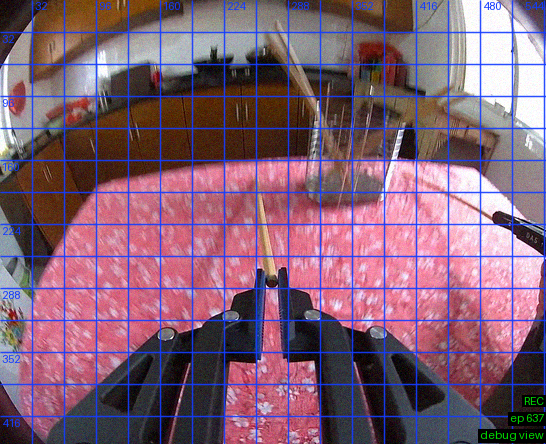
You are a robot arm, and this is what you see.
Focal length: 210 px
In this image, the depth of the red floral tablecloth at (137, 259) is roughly 8.6 in.
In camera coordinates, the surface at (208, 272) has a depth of 8.3 in.
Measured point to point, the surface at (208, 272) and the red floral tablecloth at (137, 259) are 3.9 in apart.
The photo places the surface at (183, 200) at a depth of 12.2 in.
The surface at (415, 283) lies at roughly 7.6 in from the camera.
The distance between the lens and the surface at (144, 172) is 51.9 in.
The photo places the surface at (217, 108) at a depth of 45.8 in.
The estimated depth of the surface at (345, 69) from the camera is 60.8 in.
